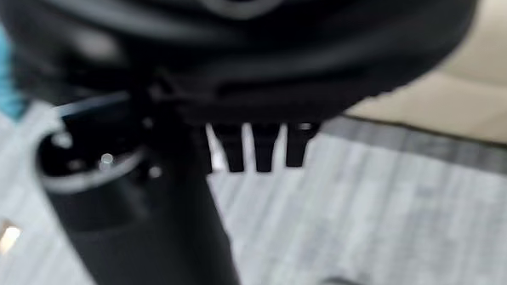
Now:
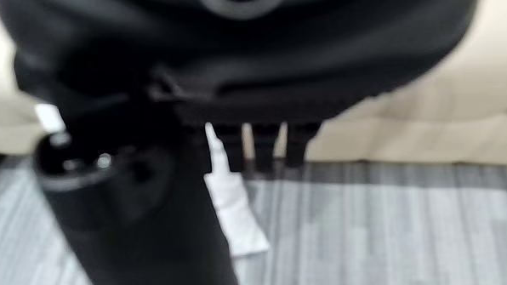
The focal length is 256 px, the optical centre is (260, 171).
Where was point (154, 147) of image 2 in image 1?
on the gripper
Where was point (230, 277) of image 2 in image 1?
on the gripper
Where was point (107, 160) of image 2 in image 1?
on the gripper
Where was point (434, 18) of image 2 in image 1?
on the gripper
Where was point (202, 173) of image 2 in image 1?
on the gripper
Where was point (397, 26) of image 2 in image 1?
on the gripper
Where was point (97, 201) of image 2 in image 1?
on the gripper
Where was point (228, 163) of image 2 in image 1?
on the gripper
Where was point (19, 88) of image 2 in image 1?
on the gripper
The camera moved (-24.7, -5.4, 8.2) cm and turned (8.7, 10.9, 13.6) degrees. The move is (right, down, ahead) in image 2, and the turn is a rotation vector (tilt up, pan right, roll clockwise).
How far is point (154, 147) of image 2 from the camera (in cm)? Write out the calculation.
Same point in image 1: it moves with the camera, so can't triangulate
Depth ≈ 7.0 cm
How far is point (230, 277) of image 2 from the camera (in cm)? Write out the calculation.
Same point in image 1: it moves with the camera, so can't triangulate
Depth ≈ 11.1 cm
